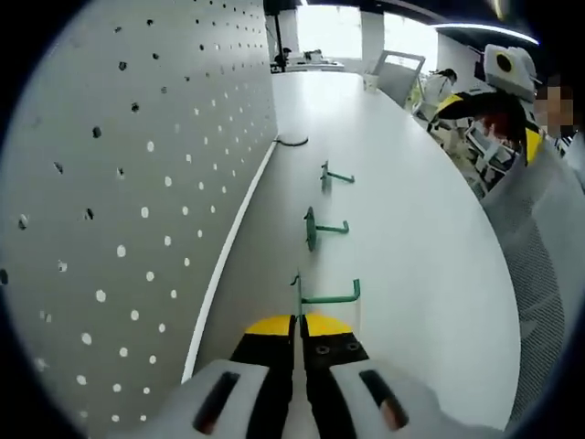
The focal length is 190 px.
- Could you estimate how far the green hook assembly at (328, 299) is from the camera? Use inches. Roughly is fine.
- Roughly 6 inches.
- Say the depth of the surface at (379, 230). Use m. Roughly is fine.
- Roughly 0.19 metres from the viewpoint.
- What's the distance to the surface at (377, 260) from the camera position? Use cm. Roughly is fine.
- Its depth is about 17 centimetres.
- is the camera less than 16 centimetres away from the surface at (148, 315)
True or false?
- true
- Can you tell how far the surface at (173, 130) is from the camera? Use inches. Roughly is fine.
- Around 4 inches.
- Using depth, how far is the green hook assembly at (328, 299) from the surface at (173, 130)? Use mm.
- Around 168 millimetres.
